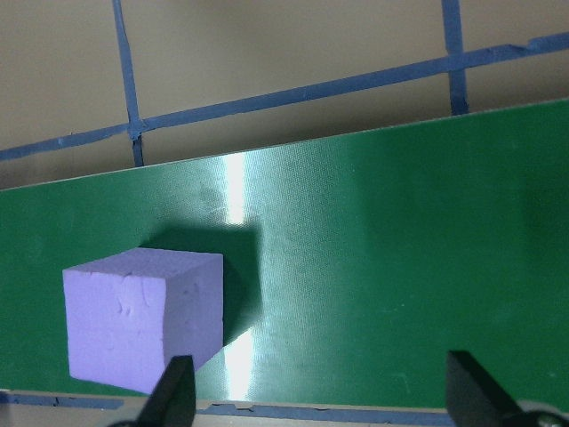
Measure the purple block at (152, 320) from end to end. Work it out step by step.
Actual size ≈ 8.4 cm
Opposite edges: (66, 320), (222, 320)
Size in pixels = 222 - 66 = 156 px
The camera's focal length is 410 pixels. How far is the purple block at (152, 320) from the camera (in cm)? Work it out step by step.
Distance = focal length × actual size / size in pixels = 410 × 8.4 / 156 = 22.1 cm
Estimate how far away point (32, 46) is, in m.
0.355
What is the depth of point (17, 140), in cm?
37.1
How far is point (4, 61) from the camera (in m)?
0.366
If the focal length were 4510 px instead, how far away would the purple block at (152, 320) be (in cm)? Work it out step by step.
Distance = focal length × actual size / size in pixels = 4510 × 8.4 / 156 = 242.8 cm
